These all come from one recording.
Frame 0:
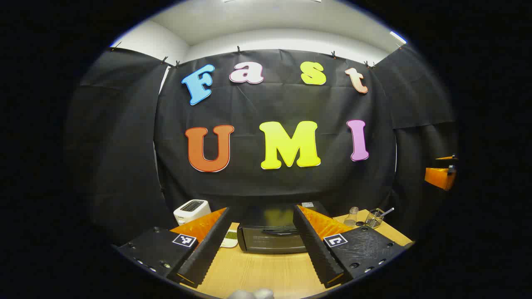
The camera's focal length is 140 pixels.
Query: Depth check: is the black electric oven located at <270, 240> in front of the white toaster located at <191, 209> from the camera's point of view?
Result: Yep.
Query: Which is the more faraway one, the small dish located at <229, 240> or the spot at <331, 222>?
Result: The small dish located at <229, 240>.
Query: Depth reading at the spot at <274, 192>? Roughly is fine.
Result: Roughly 68 cm.
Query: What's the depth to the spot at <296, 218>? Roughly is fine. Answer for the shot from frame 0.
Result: Roughly 13 cm.
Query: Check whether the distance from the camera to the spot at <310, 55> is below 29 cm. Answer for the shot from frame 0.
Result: Nope.
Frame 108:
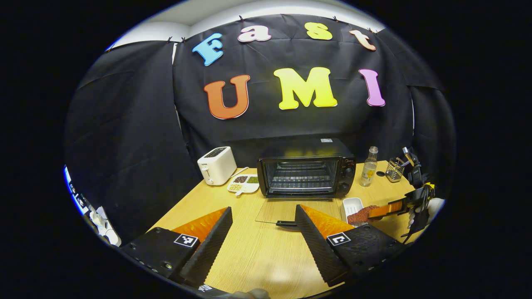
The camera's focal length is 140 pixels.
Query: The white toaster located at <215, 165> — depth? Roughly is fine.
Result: Roughly 58 cm.
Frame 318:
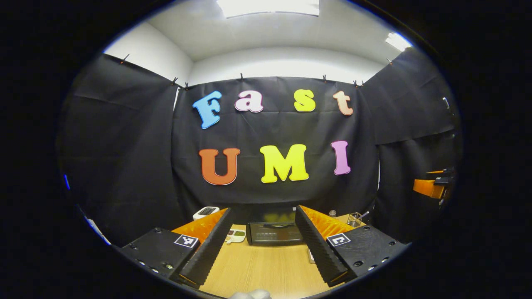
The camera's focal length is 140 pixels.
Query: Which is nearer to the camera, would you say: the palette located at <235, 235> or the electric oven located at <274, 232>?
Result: The electric oven.
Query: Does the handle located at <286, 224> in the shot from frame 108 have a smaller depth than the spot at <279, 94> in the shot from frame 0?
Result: Yep.
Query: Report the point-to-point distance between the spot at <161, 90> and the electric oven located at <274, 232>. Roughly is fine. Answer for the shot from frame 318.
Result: Roughly 131 cm.
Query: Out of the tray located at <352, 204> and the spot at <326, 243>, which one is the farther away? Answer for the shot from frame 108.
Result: The tray located at <352, 204>.
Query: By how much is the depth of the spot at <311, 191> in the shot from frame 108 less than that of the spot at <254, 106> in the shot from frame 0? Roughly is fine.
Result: 28 cm.
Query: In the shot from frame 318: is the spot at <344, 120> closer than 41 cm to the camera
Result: Nope.
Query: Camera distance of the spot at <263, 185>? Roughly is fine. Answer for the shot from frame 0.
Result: Roughly 68 cm.
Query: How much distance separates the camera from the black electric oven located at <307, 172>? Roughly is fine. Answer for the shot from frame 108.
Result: Roughly 55 cm.
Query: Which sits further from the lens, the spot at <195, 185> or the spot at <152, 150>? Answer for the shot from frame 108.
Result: The spot at <195, 185>.
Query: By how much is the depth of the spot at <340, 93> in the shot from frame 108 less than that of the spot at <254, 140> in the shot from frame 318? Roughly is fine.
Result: 33 cm.
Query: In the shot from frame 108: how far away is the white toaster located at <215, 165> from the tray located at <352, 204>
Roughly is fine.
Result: Roughly 59 cm.
